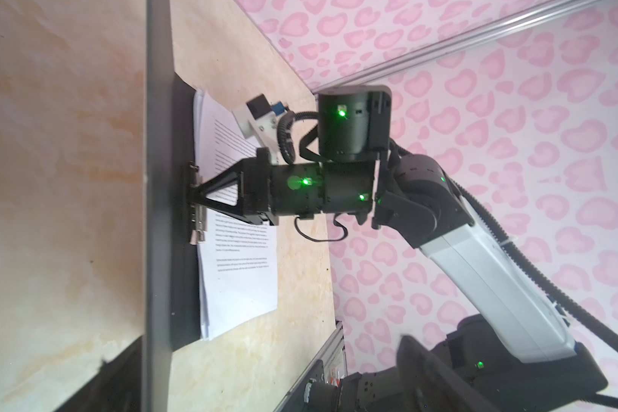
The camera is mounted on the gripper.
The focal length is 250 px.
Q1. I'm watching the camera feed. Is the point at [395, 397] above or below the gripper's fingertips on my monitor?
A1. Below.

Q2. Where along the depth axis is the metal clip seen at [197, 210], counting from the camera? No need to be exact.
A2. Approximately 31 centimetres.

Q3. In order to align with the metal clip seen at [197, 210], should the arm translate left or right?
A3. Left.

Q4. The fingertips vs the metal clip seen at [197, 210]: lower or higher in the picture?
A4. Lower.

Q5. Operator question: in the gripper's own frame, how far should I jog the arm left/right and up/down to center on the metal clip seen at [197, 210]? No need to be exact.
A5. Left: 9 centimetres, down: 6 centimetres.

